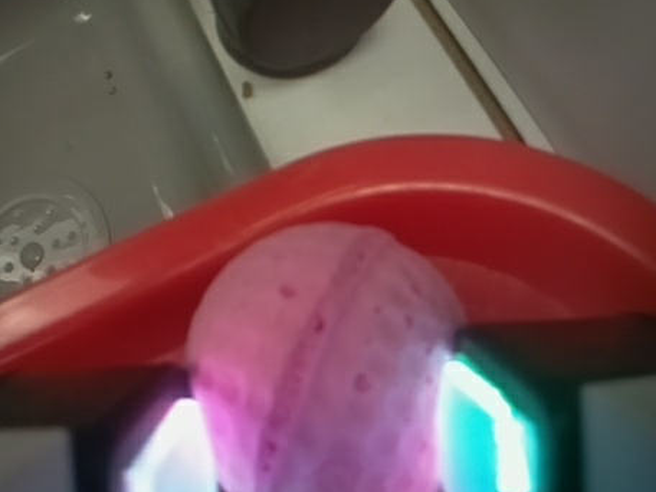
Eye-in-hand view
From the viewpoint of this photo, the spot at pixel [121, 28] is 16.6 cm away.
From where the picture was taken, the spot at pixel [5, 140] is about 16.3 cm away.
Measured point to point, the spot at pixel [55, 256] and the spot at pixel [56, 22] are 9.1 cm apart.
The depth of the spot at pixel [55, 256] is 15.4 cm.
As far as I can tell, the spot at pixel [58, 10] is 16.9 cm from the camera.
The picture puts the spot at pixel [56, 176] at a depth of 16.0 cm.
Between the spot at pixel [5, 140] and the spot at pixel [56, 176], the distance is 2.7 cm.
